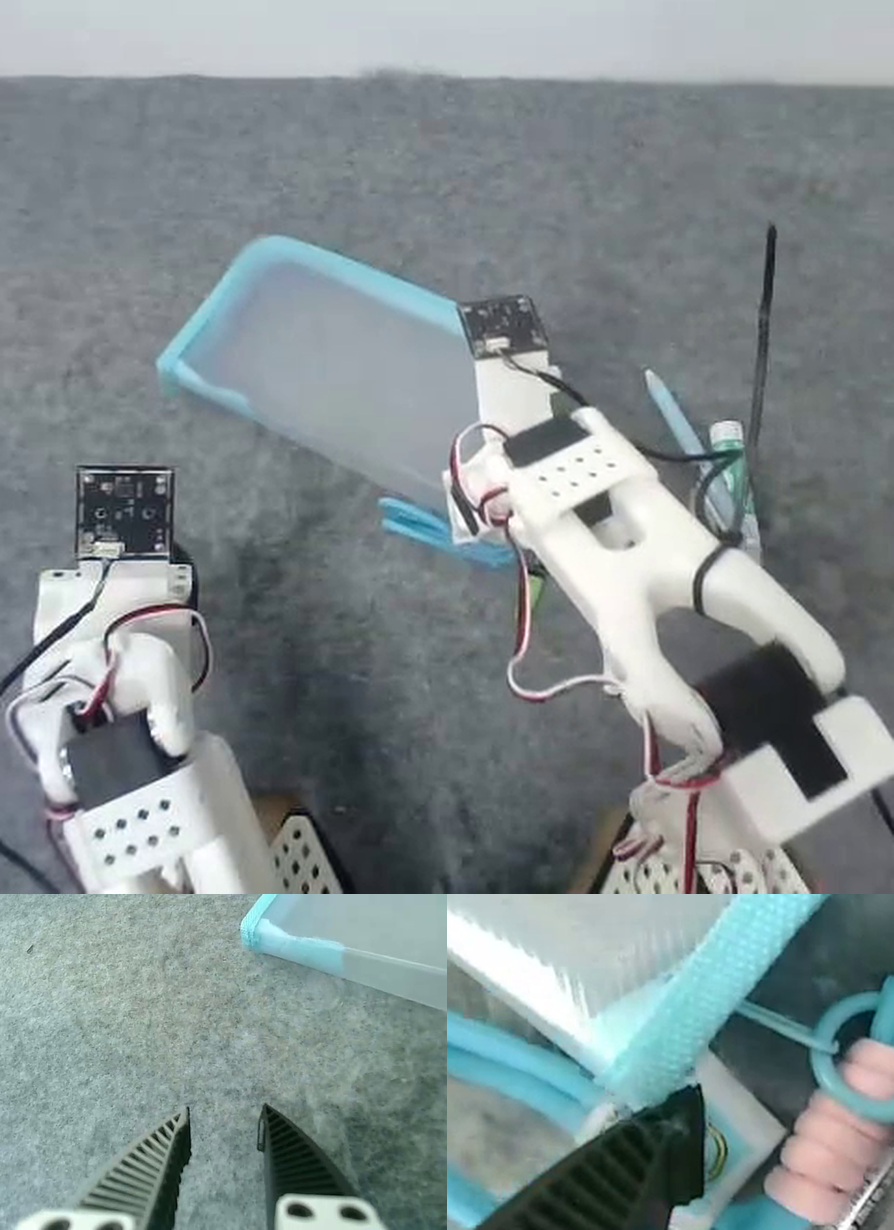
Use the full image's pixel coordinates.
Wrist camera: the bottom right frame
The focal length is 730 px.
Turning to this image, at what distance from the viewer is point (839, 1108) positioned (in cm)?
12.8

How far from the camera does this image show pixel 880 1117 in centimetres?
12.5

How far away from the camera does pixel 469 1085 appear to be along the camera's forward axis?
5.75 inches

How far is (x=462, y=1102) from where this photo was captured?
147 millimetres

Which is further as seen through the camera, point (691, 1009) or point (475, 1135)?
point (475, 1135)

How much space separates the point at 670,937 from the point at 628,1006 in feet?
0.050

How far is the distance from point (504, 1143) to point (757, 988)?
2.30 inches

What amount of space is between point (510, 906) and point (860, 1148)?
0.076 m

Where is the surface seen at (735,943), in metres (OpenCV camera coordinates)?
(0.010, -0.019, 0.114)

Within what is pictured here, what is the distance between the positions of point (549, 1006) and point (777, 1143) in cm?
5.0

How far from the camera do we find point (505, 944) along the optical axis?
0.444 feet

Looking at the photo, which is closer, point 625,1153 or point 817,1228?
point 625,1153

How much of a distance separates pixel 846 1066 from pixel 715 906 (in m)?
0.037

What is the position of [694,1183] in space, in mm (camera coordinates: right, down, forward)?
(4, 21, 130)

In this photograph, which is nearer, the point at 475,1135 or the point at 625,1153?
the point at 625,1153

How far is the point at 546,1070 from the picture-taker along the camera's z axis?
14.0cm

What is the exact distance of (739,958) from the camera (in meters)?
0.114

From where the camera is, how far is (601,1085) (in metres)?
0.138

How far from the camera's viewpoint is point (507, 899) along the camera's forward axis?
0.435 feet

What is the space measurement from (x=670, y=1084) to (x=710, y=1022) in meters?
0.015

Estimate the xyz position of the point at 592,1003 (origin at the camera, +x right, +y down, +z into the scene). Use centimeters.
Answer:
(-1.4, -1.1, 13.6)
